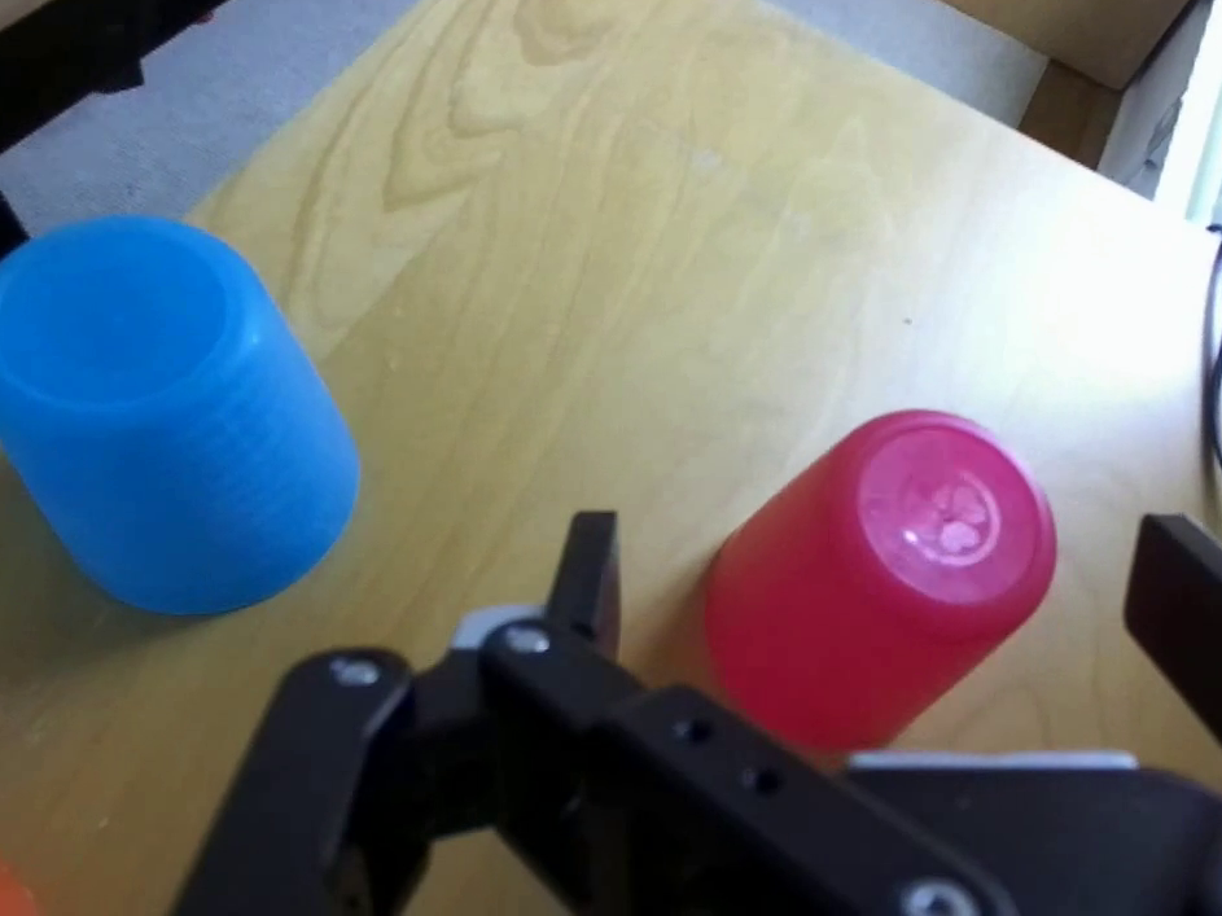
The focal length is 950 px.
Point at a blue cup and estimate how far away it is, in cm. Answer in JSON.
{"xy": [145, 382], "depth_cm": 18.6}
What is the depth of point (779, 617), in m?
0.232
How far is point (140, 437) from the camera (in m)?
0.185
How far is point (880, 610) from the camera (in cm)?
20.3
